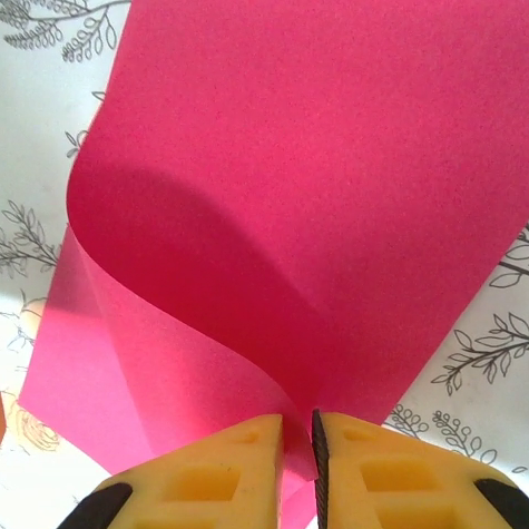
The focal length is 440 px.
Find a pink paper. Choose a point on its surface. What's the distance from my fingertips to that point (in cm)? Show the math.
Where the fingertips would meet: pixel (300, 432), depth ~ 9.3 cm
Pink paper: pixel (305, 177), depth ~ 9.3 cm
Ahead = object depth - fingertip depth = 9.3 - 9.3 = 0.0 cm
Right of the fingertips ~ 0.1 cm
Down from the fingertips ~ -5.5 cm
Distance = sqrt(ahead**2 + right**2 + down**2) = sqrt(0.0**2 + 0.1**2 + (-5.5)**2) = 5.5 cm
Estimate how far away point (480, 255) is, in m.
0.087
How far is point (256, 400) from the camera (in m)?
0.099
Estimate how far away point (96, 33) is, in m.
0.102
